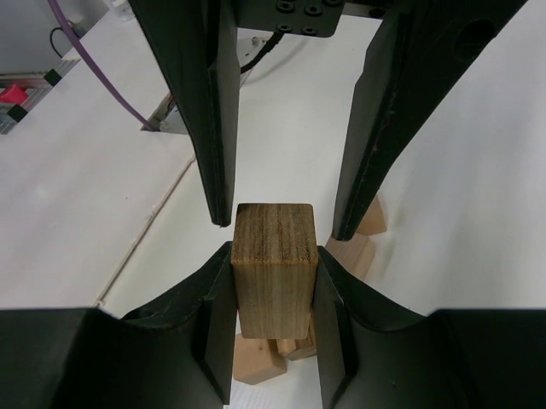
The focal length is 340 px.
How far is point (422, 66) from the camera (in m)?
0.080
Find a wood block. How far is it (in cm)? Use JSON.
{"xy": [274, 250], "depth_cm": 11.6}
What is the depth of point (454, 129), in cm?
30.9
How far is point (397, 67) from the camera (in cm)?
8.2
